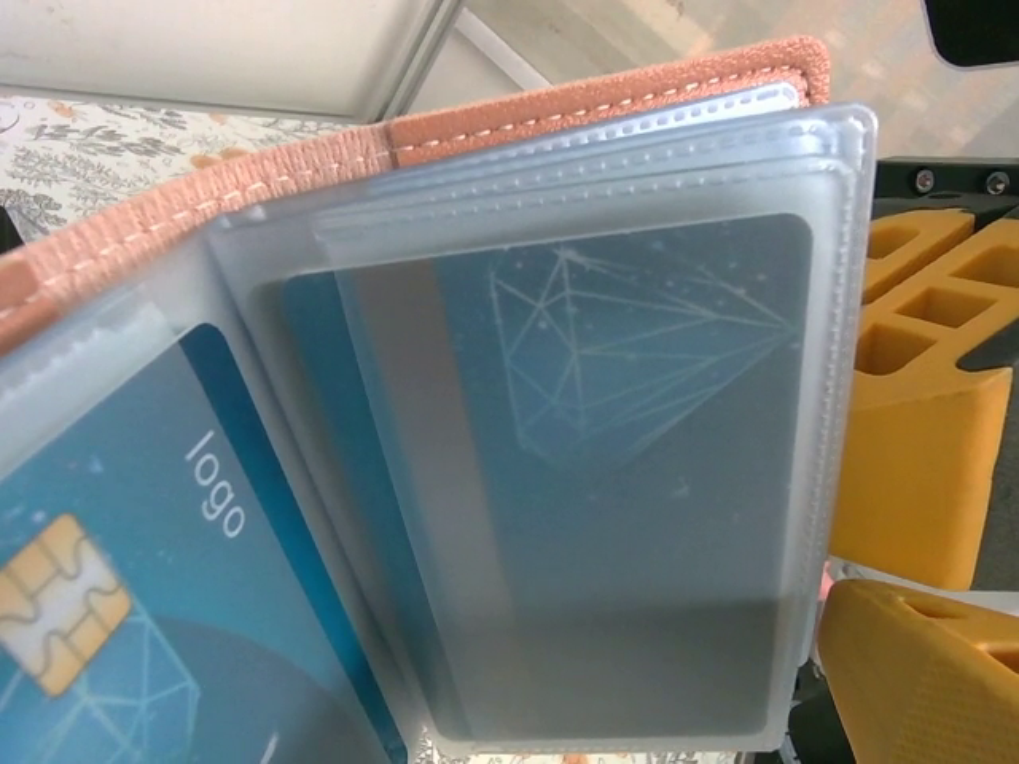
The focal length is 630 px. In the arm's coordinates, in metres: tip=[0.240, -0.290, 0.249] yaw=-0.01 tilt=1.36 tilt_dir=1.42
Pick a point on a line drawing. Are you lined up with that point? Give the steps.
Line drawing: pixel (637, 414)
Spot straight below the gripper: (515, 615)
Error right in the image: about -0.006 m (measured parallel to the ground, though from here the point appears right of the landing spot)
Error up in the image: about 0.006 m
Image right, in the arm's axes = (cos(yaw), sin(yaw)) = (cos(-0.01), sin(-0.01)) = (1.000, -0.010)
Image up, in the arm's axes = (-sin(yaw), cos(yaw)) = (0.010, 1.000)
Move = error right * image right + error up * image up = -0.006 * (1.000, -0.010) + 0.006 * (0.010, 1.000) = (-0.006, 0.006) m
Goal = tip + move = (0.240, -0.290) + (-0.006, 0.006) = (0.234, -0.284) m
Length of the move = sqrt((-0.006)^2 + 0.006^2) = 0.008 m
Lined up (within 0.02 m)? 0.008 < 0.02, so yes
